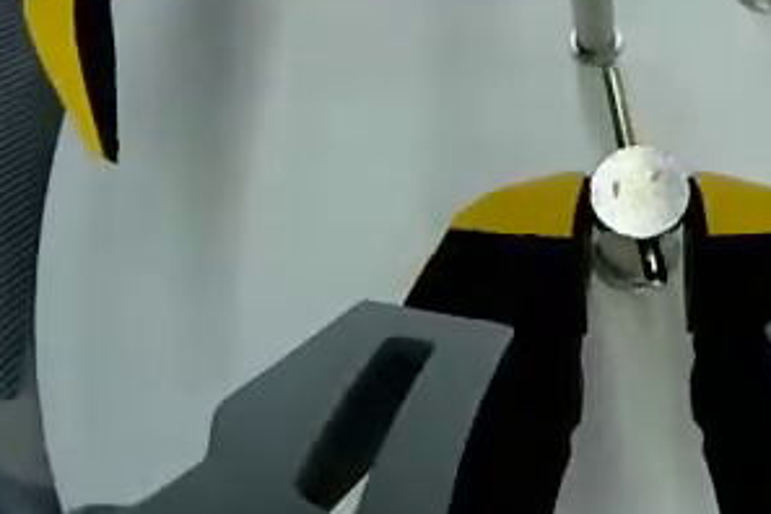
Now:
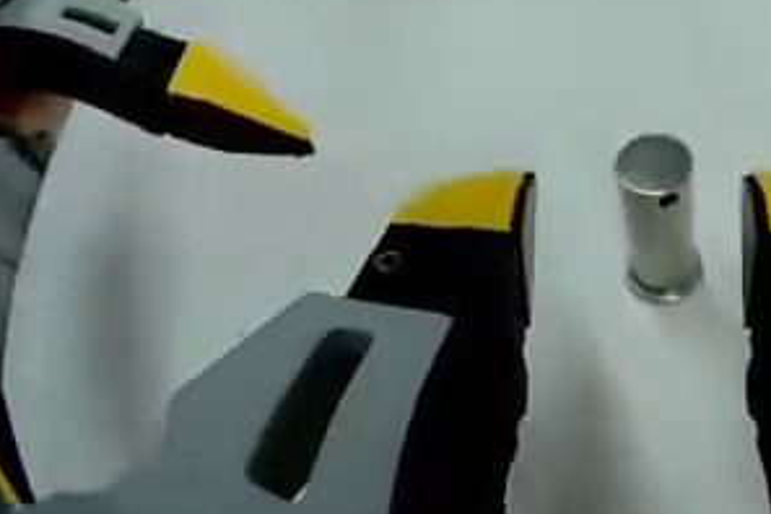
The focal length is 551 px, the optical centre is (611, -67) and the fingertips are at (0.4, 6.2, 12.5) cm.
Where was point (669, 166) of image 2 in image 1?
out of view
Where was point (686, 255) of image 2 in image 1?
out of view
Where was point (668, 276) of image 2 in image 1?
out of view
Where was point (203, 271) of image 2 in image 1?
out of view
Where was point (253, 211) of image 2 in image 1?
out of view
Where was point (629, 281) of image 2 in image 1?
out of view
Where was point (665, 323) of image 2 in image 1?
[762, 28]
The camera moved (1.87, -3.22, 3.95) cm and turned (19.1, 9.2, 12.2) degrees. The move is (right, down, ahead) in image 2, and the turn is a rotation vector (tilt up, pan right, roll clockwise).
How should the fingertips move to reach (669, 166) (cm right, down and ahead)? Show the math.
In image 1: out of view, so can't triangulate
Depth by eye ≈ 12.5 cm
Right of the camera ≈ 1.4 cm
Down from the camera ≈ 5.7 cm
Offset = (right, down, depth) - fingertips = (1.4, 5.7, 12.5) - (0.4, 6.2, 12.5) = (1.0, -0.5, 0.0) cm
Is that point where the fingertips would close? yes
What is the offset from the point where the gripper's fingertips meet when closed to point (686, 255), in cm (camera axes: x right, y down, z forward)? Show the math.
In image 1: out of view, so can't triangulate
Depth by eye ≈ 13.9 cm
Right of the camera ≈ 2.2 cm
Down from the camera ≈ 9.4 cm
Offset = (right, down, depth) - fingertips = (2.2, 9.4, 13.9) - (0.4, 6.2, 12.5) = (1.8, 3.2, 1.4) cm
Is that point where the fingertips would close? no
